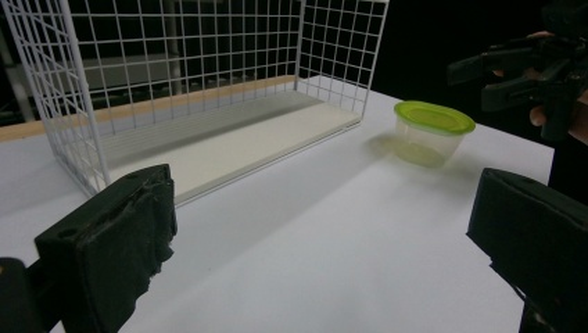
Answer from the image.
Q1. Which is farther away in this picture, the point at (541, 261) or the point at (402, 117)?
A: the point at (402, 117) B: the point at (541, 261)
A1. A

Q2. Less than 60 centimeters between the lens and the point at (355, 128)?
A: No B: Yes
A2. B

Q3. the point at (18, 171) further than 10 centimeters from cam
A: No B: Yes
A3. B

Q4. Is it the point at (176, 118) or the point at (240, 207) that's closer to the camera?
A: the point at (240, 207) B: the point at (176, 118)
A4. A

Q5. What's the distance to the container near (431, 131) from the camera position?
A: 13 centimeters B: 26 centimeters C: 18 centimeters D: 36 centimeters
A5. D

